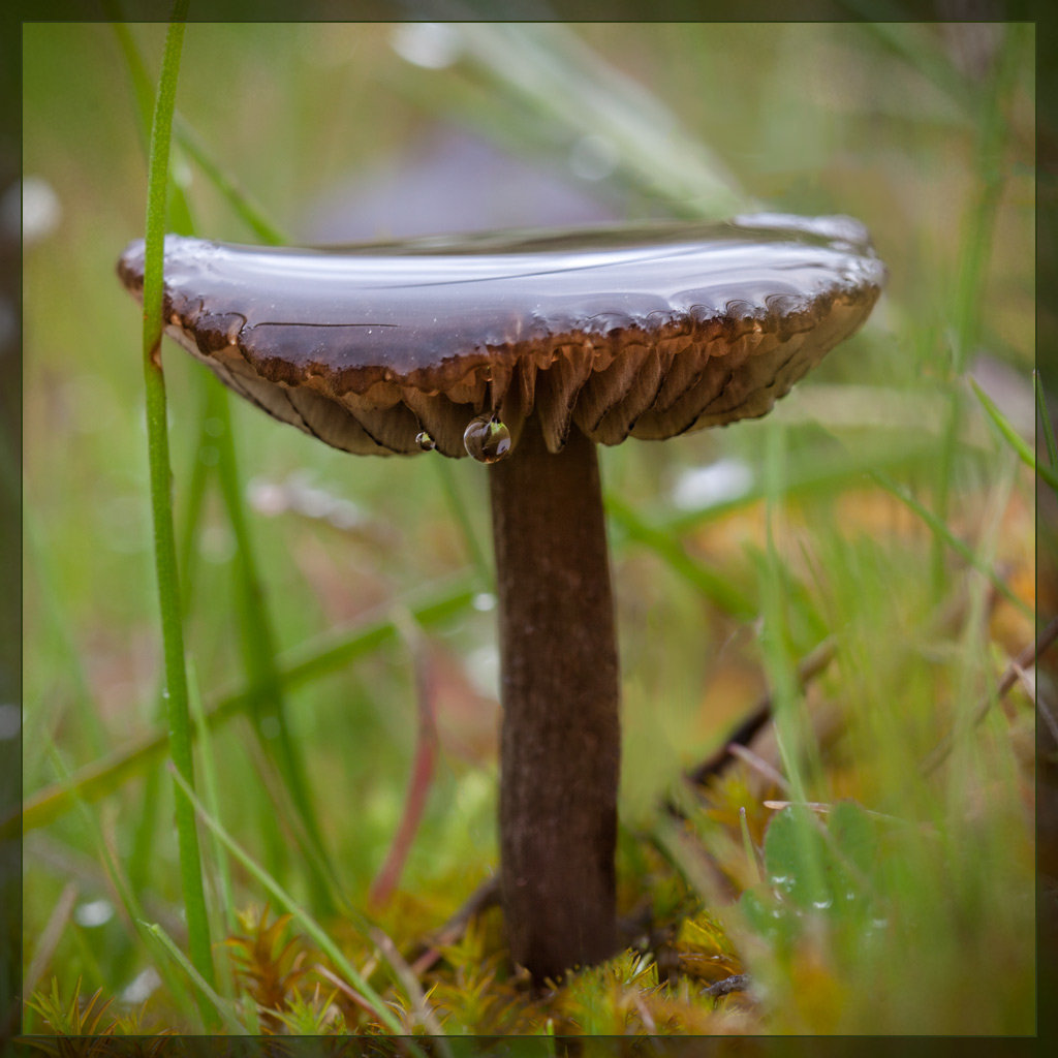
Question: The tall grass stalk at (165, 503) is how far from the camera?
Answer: 7 centimeters

